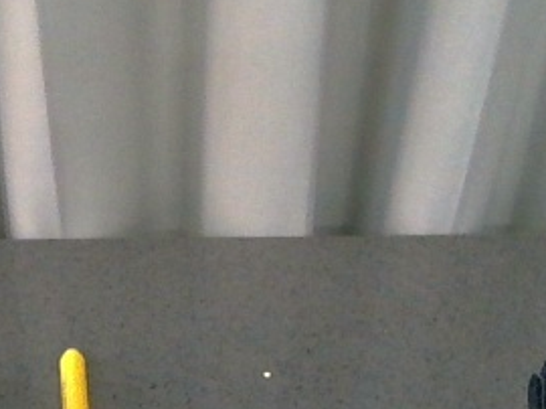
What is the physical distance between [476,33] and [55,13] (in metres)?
0.299

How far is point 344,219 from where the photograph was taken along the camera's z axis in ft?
2.394

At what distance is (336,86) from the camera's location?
646mm

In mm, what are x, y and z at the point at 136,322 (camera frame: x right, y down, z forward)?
(-96, 83, 562)

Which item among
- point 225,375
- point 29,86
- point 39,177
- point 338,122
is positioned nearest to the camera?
point 225,375

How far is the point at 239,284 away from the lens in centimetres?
61.6

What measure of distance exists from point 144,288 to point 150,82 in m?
0.160

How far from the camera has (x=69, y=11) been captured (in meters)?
0.553

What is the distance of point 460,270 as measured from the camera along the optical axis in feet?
2.160

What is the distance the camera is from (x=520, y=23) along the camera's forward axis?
2.054 feet

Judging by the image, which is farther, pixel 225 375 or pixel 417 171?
pixel 417 171

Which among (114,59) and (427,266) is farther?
(427,266)

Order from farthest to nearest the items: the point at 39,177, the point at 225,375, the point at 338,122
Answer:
the point at 338,122 > the point at 39,177 > the point at 225,375

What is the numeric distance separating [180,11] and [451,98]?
21.3 centimetres

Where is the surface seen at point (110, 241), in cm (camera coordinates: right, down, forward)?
(-13.4, 3.1, 65.4)

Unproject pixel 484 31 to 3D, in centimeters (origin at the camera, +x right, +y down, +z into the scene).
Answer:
(14.7, -12.3, 60.5)

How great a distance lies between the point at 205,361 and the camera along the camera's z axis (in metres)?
0.533

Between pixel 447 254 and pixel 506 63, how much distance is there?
15.4cm

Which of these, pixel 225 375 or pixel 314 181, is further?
pixel 314 181

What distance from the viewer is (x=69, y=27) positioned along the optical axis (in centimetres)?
55.9

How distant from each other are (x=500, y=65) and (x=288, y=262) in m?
0.214

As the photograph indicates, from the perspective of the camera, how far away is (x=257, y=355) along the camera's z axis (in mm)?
544

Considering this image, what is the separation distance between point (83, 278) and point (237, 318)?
0.125 meters
